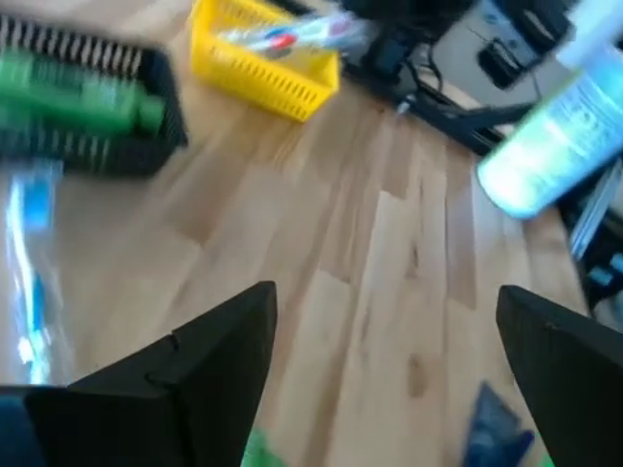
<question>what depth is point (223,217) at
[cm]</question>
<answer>34.9cm</answer>
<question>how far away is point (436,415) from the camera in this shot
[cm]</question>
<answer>32.3cm</answer>
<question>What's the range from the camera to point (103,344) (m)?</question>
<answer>0.256m</answer>
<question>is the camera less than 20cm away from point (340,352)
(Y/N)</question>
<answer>N</answer>
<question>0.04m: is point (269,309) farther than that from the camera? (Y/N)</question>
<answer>Y</answer>
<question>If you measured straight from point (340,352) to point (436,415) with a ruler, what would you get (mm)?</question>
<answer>93mm</answer>
